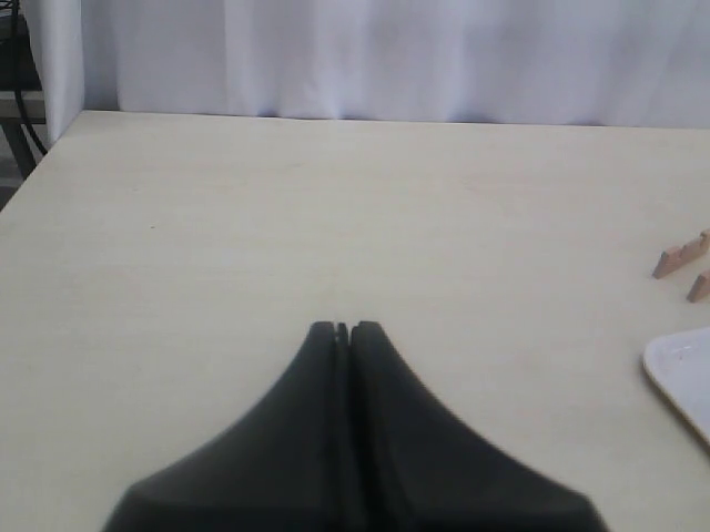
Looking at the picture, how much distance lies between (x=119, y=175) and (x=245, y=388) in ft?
1.01

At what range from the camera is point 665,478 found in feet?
0.94

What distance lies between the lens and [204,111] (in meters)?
0.67

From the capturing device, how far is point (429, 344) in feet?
1.21

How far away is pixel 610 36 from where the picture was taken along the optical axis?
24.88 inches

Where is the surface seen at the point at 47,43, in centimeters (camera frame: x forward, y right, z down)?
(58.4, -32.3, -20.9)

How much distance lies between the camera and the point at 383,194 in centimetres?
53.1

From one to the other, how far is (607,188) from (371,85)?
0.29 m

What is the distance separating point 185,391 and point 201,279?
0.11 metres

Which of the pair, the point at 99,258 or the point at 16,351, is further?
the point at 99,258

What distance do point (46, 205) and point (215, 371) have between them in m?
0.27

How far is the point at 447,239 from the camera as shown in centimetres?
47.1

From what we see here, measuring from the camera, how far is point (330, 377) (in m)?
0.09

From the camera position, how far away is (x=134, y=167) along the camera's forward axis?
555 mm

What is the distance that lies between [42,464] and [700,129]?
30.31 inches

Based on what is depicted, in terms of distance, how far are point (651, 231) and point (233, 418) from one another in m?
0.39

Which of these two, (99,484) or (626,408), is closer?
(99,484)

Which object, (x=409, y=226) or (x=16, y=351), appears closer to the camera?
(x=16, y=351)

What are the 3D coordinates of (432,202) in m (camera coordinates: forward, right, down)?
(0.523, 0.076, -0.038)

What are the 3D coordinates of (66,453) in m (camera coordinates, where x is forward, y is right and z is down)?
(0.295, -0.153, 0.114)

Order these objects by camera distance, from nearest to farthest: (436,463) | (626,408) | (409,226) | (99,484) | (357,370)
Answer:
1. (436,463)
2. (357,370)
3. (99,484)
4. (626,408)
5. (409,226)

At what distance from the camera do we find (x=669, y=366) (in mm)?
352

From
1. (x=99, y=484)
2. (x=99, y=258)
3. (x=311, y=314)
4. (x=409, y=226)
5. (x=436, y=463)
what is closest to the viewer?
(x=436, y=463)
